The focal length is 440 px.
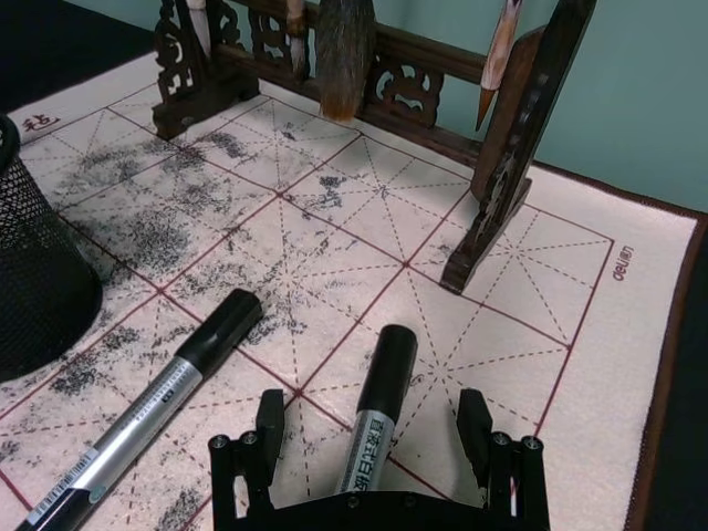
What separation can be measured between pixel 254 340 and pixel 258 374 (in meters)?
0.020

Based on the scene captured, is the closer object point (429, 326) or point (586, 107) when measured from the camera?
point (429, 326)

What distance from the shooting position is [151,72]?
1.350 feet

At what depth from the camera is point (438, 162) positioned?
1.094 feet

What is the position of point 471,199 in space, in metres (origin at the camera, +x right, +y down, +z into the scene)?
(0.084, -0.046, 0.304)

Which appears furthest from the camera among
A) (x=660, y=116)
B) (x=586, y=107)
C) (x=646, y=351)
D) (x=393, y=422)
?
(x=586, y=107)

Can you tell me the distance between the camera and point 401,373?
19.8cm

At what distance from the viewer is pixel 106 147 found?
1.080ft

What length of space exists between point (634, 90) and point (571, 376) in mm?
198

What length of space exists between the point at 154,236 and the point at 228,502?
194mm

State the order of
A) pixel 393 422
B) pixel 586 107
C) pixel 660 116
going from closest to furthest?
pixel 393 422, pixel 660 116, pixel 586 107

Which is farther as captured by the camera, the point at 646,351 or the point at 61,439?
the point at 646,351

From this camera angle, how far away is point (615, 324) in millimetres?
236

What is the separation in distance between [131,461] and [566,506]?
7.08 inches

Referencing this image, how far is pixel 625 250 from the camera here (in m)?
0.276

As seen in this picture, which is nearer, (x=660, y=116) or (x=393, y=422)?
(x=393, y=422)

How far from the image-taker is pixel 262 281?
250 mm

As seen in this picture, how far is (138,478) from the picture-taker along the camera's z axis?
18.0cm

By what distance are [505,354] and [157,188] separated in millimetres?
246

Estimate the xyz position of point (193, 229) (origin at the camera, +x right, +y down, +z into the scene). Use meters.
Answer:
(-0.100, -0.023, 0.274)

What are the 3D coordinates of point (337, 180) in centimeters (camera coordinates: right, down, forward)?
(-0.9, -6.1, 31.2)

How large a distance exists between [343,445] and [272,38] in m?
0.251

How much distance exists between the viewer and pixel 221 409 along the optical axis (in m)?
0.200
